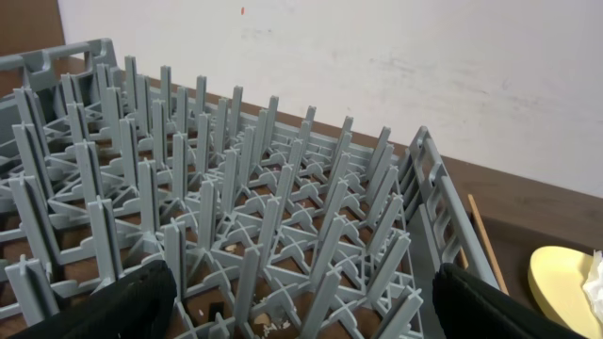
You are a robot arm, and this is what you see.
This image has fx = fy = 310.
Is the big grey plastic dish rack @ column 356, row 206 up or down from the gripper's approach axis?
down

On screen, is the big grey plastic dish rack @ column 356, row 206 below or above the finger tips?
above

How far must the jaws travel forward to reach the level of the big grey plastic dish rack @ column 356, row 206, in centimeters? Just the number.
25.0

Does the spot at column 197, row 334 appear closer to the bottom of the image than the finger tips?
yes

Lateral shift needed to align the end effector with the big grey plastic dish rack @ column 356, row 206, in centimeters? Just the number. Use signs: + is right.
6.5

